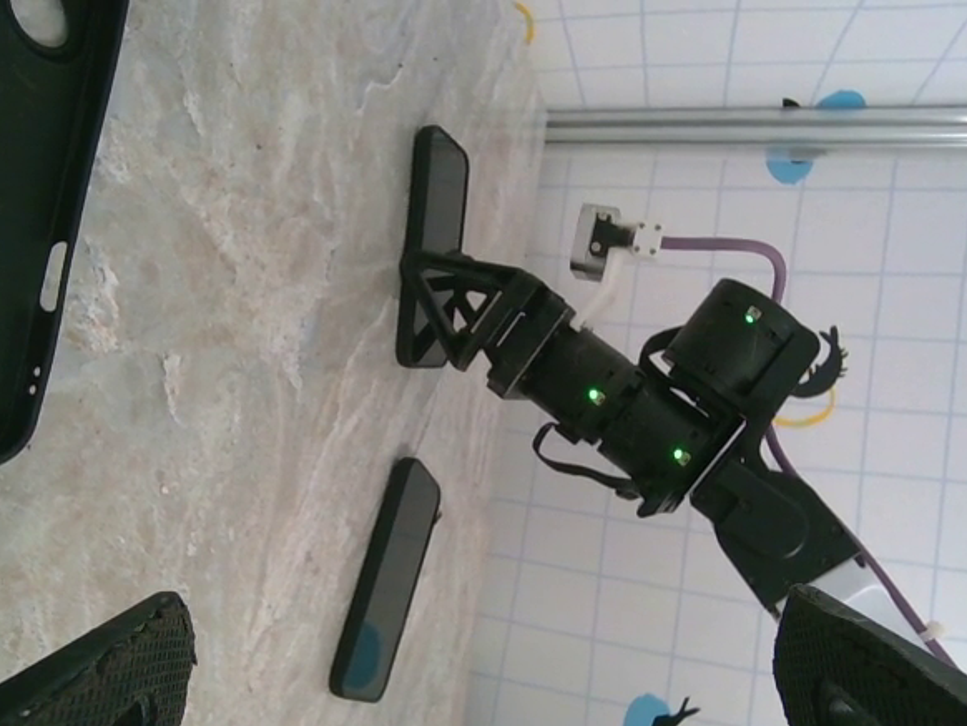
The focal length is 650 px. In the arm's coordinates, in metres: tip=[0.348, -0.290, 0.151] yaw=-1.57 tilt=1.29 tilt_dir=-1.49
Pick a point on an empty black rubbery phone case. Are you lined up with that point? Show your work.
Empty black rubbery phone case: at (12, 233)
Where the gripper would land if lowered straight down: left of the image
Gap right in the image ≈ 0.054 m
Gap up in the image ≈ 0.044 m
Image right, in the arm's axes = (cos(yaw), sin(yaw)) = (cos(-1.57), sin(-1.57)) = (0.001, -1.000)
Image up, in the arm's axes = (-sin(yaw), cos(yaw)) = (1.000, 0.001)
Move = gap right × image right + gap up × image up = 0.054 × (0.001, -1.000) + 0.044 × (1.000, 0.001) = (0.044, -0.054) m
Target = tip + move = (0.348, -0.290) + (0.044, -0.054) = (0.392, -0.344) m
Distance to move = √(0.044² + (-0.054)²) = 0.070 m
Lined up (within 0.02 m)? 0.070 ≥ 0.02, so no
